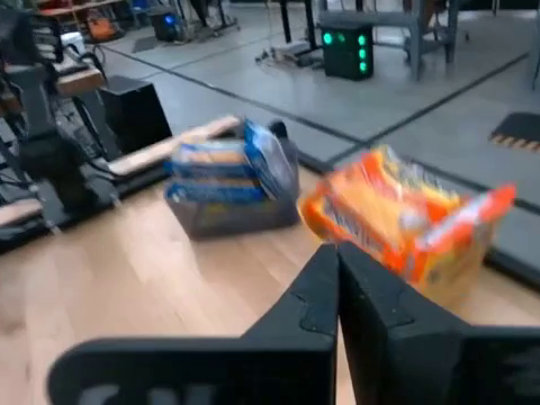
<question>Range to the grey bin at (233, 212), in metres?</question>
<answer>0.542 metres.</answer>
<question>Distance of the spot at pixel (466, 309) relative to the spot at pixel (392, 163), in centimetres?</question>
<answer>17.9 centimetres.</answer>
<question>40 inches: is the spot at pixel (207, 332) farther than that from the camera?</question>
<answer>Nope.</answer>
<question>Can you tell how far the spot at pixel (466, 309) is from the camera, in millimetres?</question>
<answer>378 millimetres.</answer>
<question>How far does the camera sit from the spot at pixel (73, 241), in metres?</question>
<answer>0.621 metres.</answer>
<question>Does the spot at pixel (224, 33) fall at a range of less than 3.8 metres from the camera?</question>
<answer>Nope.</answer>
